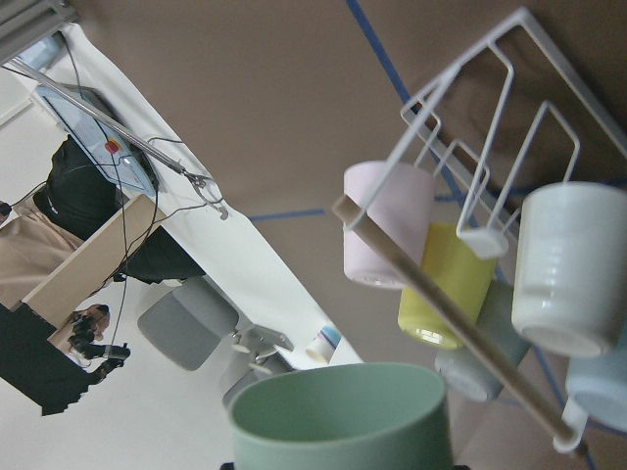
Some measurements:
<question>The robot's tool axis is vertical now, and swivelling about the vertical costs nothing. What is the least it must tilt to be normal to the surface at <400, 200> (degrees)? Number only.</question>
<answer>73</answer>
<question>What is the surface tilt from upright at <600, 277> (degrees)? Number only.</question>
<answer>20</answer>
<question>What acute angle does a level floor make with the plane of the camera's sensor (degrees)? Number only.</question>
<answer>61</answer>
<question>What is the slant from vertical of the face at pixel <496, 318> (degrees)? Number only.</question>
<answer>15</answer>
